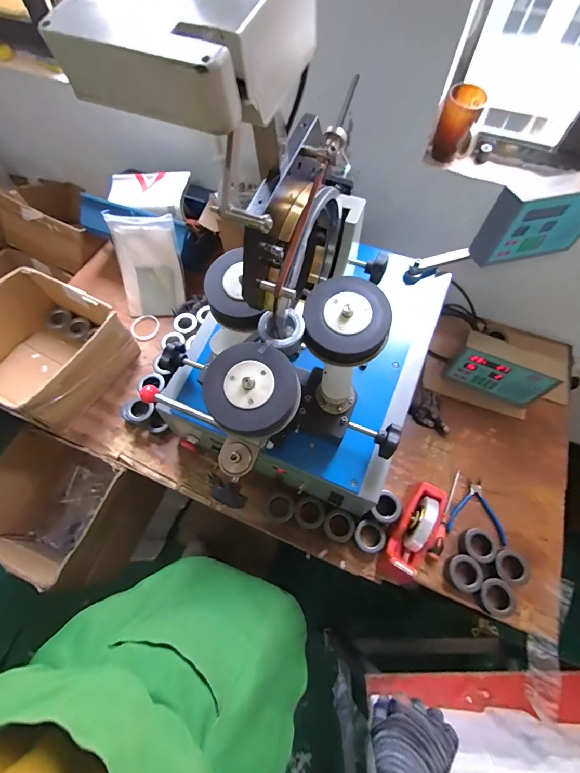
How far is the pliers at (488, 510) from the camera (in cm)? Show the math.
Opposite edges: (470, 484), (506, 546)
True size parallel to the image plane: about 17.0 cm
Size in the image = sqrt((506 - 470)^2 + (546 - 484)^2) = 72 px
Focal length: about 330 px
Depth = focal length * true size / size in the image = 330 * 17.0 / 72 = 77.9 cm
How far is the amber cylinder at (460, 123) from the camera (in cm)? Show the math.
Opposite edges: (474, 85), (436, 161)
True size parallel to the image plane: about 19.0 cm
Size in the image = sqrt((474 - 436)^2 + (161 - 85)^2) = 85 px
Depth = focal length * true size / size in the image = 330 * 19.0 / 85 = 73.8 cm
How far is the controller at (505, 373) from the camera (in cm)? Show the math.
Opposite edges: (459, 352), (556, 388)
True size parallel to the image plane: about 26.7 cm
Size in the image = sqrt((556 - 459)^2 + (388 - 352)^2) = 103 px
Depth = focal length * true size / size in the image = 330 * 26.7 / 103 = 85.5 cm
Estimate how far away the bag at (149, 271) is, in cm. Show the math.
Opposite edges: (138, 216), (157, 317)
True size parallel to the image plane: about 30.6 cm
Size in the image = sqrt((157 - 138)^2 + (317 - 216)^2) = 103 px
Depth = focal length * true size / size in the image = 330 * 30.6 / 103 = 98.0 cm
